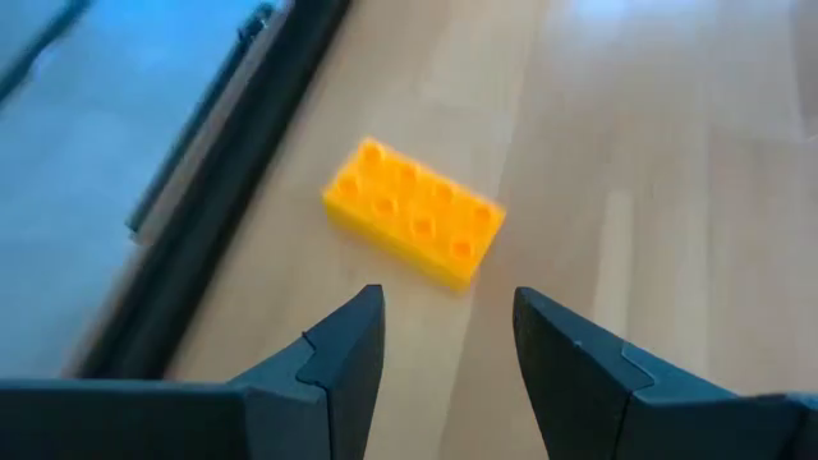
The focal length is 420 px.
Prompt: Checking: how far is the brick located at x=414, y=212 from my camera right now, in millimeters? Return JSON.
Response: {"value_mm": 164}

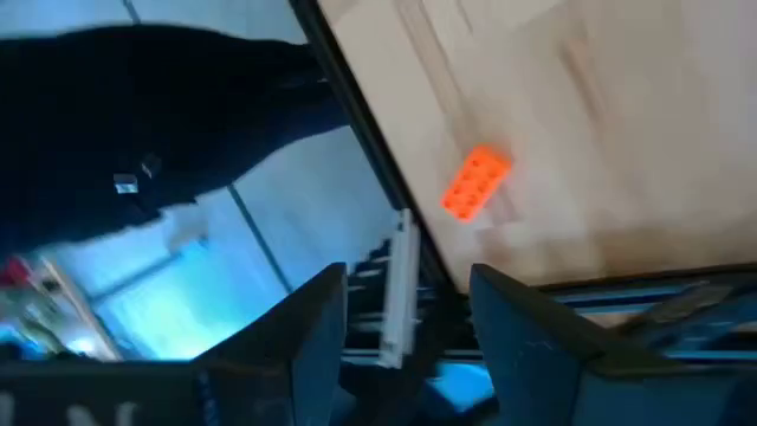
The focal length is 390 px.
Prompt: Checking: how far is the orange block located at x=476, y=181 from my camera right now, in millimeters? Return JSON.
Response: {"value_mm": 325}

